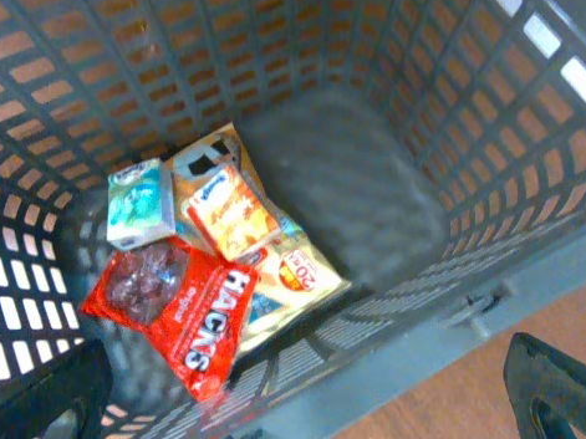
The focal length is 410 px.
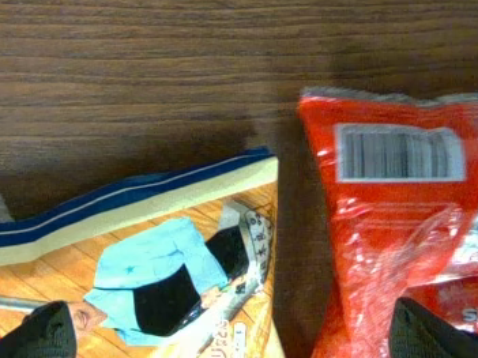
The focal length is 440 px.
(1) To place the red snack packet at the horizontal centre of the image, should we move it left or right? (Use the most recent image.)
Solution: left
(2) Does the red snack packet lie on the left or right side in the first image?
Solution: left
